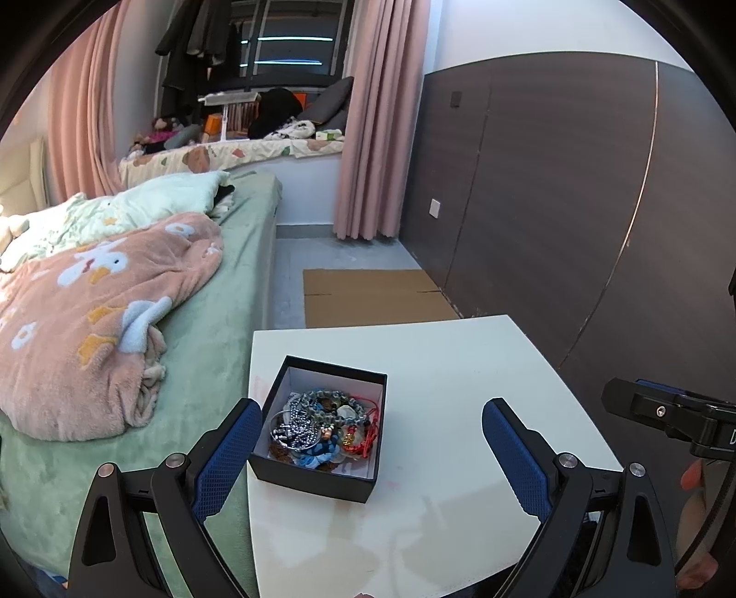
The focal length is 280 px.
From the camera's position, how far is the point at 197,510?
0.170 feet

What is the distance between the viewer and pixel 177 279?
41.1cm

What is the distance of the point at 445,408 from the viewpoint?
0.320 meters

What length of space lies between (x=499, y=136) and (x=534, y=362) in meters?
0.920

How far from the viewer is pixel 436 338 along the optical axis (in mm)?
421

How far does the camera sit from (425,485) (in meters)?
0.240

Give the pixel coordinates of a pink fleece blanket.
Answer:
(92, 313)

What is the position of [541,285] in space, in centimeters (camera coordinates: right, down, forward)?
(54.3, -10.9, 77.8)

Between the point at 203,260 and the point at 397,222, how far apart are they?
1435 mm

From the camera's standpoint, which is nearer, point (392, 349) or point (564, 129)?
point (392, 349)

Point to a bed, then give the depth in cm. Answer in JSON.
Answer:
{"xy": [230, 295], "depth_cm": 45.9}

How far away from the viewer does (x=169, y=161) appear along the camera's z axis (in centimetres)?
118.6

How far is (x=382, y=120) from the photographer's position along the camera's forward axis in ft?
4.186

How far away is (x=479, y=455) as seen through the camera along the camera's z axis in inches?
10.65

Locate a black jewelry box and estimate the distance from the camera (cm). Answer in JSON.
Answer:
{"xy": [322, 428], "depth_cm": 24.4}

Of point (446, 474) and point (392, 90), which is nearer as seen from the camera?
point (446, 474)

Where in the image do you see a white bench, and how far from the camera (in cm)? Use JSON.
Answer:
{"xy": [442, 368], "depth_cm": 37.2}

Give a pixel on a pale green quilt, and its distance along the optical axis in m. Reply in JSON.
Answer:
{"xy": [152, 203], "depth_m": 0.596}

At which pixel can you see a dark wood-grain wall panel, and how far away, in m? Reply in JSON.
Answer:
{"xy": [552, 193], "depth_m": 0.676}

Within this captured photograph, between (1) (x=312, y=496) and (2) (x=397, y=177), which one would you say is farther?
(2) (x=397, y=177)

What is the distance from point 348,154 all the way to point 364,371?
1474mm

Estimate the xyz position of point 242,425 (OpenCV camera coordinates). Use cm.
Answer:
(-4.6, 3.8, 8.9)

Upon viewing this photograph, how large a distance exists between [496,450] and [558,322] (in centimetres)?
81.3
